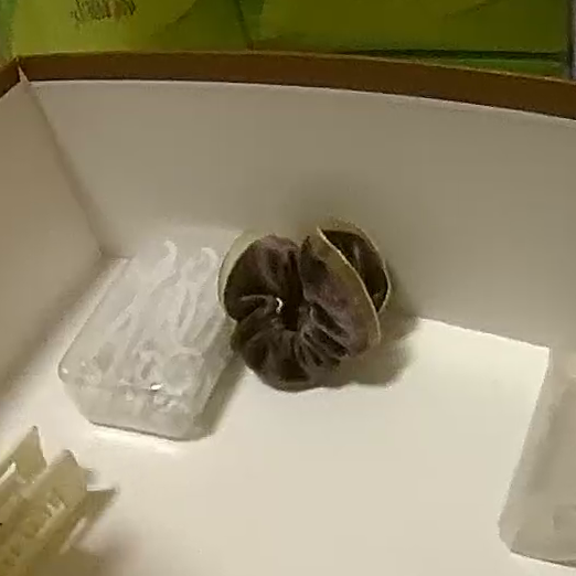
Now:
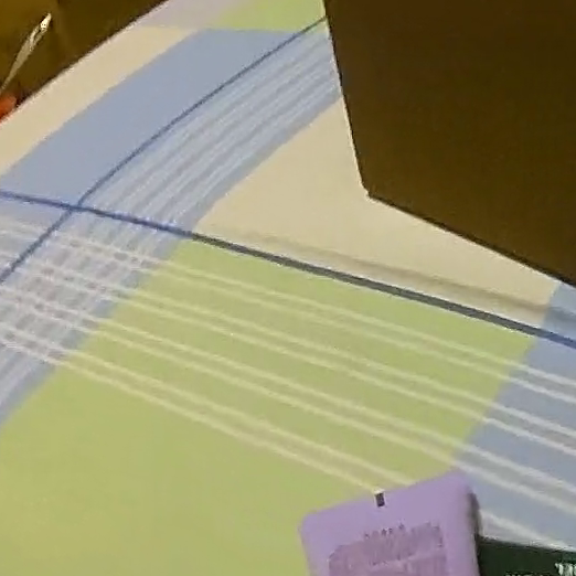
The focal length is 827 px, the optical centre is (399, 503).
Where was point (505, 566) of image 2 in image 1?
out of view
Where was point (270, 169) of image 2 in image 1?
out of view
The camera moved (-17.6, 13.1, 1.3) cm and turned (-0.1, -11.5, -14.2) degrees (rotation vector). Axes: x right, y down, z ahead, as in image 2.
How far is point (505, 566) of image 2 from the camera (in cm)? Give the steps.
Match in image 1: out of view, so can't triangulate
Depth by eye ~ 18.8 cm
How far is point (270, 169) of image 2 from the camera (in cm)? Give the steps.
Match in image 1: out of view, so can't triangulate
Depth by eye ~ 31.3 cm
